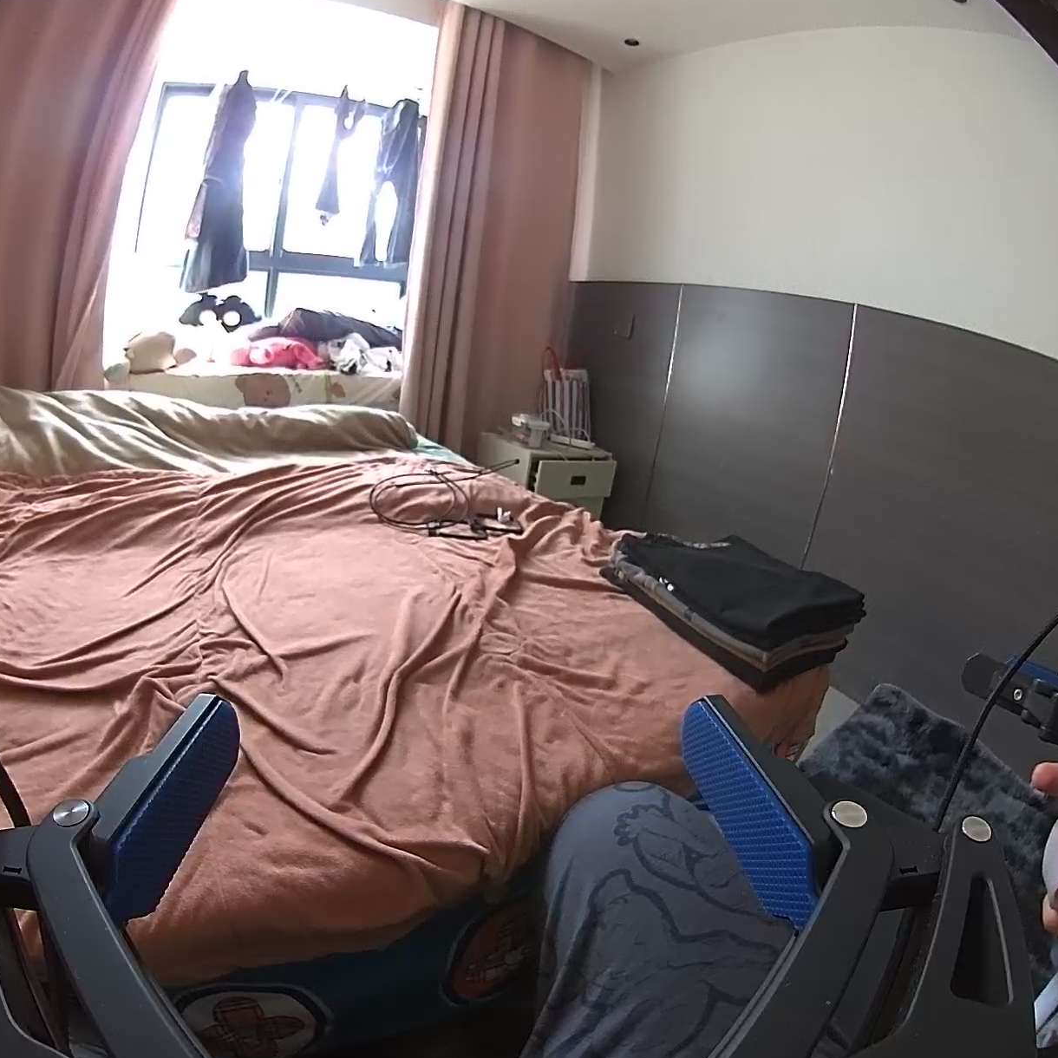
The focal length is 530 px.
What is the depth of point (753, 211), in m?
1.370
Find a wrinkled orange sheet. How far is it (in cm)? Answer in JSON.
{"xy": [430, 696], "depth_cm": 52.6}
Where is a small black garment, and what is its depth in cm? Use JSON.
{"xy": [767, 603], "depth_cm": 61.7}
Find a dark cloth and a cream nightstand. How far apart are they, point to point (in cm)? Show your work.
Dark cloth: pixel (218, 262), depth ≈ 176.3 cm
Cream nightstand: pixel (564, 473), depth ≈ 194.7 cm
Gap in the image plane ≈ 160.1 cm
Depth gap = 194.7 - 176.3 = 18.4 cm
Straight-line distance = √(gap in the image plane² + depth gap²) = √(160.1² + 18.4²) = 161.2 cm
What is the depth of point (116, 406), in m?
1.203
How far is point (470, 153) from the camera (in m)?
1.687
